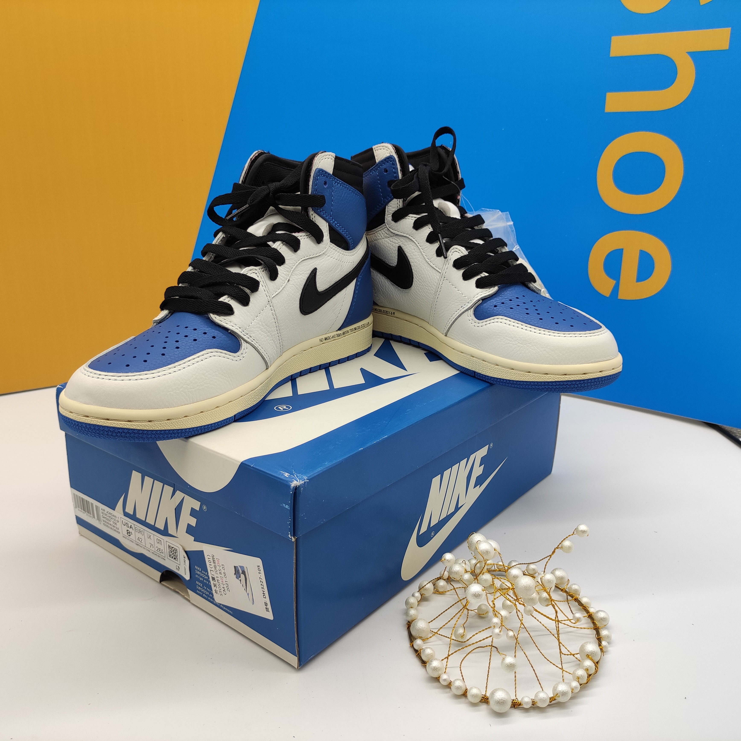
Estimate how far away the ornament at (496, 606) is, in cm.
44.4
